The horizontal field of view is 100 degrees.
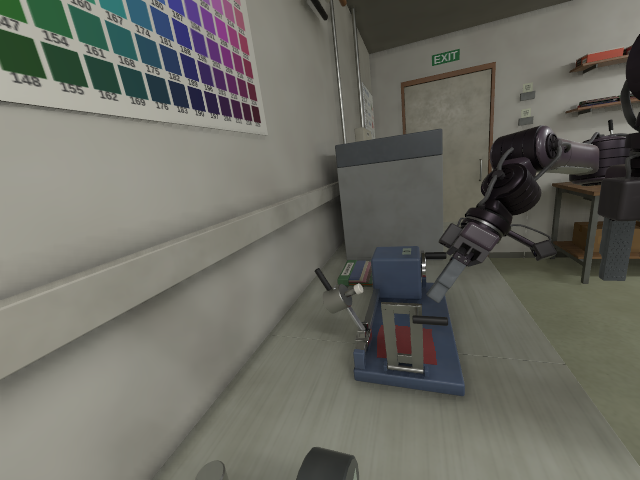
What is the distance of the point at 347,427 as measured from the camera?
1.623 ft

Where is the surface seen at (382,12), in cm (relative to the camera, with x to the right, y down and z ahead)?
(50.2, -182.8, 216.1)

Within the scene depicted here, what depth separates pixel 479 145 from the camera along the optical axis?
2.90 meters

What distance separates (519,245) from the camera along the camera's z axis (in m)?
3.05

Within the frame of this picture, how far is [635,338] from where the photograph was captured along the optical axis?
66.71 inches

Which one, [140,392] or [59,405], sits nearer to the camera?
[59,405]

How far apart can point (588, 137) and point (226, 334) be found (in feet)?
11.94

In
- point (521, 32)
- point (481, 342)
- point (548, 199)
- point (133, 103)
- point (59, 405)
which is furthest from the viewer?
point (548, 199)

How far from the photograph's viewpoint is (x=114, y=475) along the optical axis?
1.304 feet

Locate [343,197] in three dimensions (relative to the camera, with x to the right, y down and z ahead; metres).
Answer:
(0.109, -0.198, 1.252)

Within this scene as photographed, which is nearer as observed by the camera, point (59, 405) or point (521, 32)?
point (59, 405)

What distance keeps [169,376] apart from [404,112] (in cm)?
327.4

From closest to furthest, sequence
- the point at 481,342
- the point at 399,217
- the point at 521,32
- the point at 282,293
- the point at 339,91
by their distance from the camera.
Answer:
the point at 481,342, the point at 282,293, the point at 399,217, the point at 339,91, the point at 521,32

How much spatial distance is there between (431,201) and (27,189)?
45.71 inches

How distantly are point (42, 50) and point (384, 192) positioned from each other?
1060 millimetres

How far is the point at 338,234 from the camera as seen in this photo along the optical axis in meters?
1.58

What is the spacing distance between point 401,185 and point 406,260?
1.530 feet

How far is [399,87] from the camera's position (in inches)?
117.16

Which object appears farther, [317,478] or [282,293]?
[282,293]

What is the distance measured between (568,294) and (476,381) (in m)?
2.45

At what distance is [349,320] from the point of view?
830 millimetres

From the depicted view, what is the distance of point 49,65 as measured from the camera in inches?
13.30

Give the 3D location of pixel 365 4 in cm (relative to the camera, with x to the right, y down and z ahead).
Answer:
(34.2, -176.8, 202.0)
